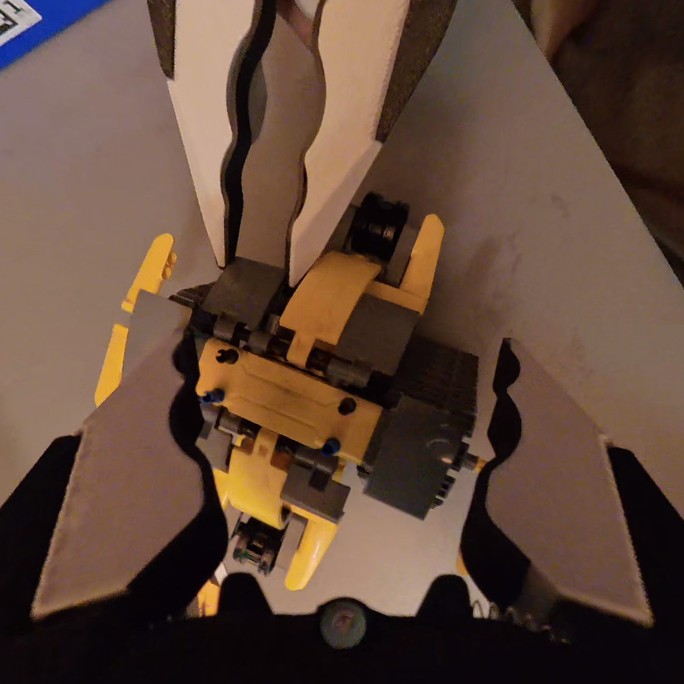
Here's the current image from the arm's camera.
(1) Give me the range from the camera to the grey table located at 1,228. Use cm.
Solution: 32.3 centimeters.
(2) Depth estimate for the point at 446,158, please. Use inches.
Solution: That's 10.4 inches.
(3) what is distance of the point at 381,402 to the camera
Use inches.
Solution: It's 5.9 inches away.
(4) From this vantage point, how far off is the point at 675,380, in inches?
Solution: About 9.2 inches from the camera.
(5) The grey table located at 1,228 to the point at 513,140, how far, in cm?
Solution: About 37.7 centimeters, straight-line.
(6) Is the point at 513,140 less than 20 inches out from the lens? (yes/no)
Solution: Yes.
